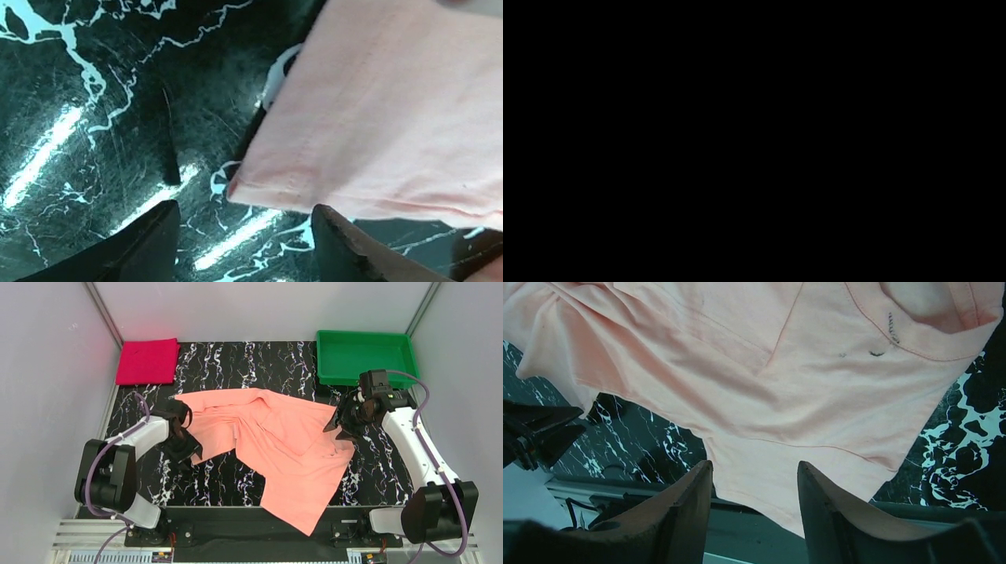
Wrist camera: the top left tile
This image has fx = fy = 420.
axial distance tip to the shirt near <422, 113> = 2.0cm
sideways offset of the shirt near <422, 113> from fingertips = Right: 5.8cm
